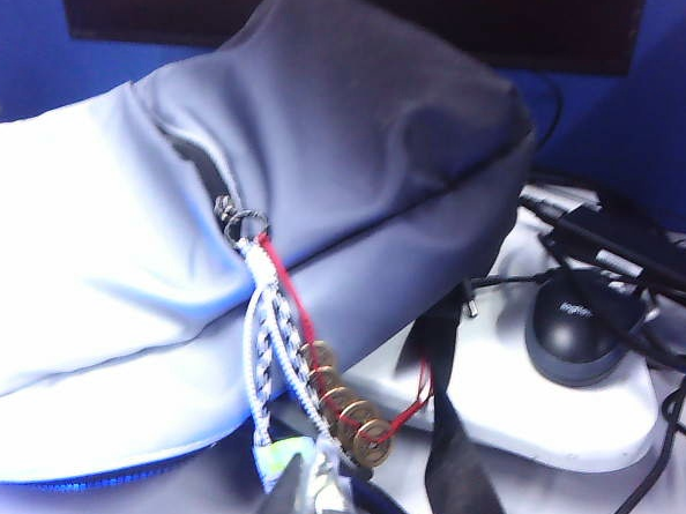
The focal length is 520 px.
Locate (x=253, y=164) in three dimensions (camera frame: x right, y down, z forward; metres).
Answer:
(-0.052, -0.054, 0.306)

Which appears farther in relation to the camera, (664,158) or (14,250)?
(664,158)

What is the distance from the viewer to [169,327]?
266 mm

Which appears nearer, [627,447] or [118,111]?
[627,447]

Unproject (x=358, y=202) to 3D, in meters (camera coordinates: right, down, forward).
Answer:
(0.008, -0.029, 0.279)

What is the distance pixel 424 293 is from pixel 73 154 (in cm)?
26.0

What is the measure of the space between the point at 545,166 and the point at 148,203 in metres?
0.512

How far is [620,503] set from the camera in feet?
0.944

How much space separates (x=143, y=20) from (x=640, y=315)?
57.9 cm

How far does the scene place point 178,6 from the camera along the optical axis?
1.883 ft

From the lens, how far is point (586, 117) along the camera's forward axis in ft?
2.008

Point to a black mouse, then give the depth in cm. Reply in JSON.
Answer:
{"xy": [575, 329], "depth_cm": 28.8}

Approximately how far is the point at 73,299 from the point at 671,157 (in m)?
0.623

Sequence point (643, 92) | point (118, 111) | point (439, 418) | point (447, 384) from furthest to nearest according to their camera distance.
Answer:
point (643, 92) → point (118, 111) → point (447, 384) → point (439, 418)

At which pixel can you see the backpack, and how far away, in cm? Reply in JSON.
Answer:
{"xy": [121, 267], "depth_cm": 27.7}

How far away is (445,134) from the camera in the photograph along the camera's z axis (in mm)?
290

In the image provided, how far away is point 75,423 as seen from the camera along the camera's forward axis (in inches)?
9.69

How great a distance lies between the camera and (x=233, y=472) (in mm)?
300

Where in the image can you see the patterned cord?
(269,336)

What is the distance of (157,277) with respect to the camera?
0.272 meters
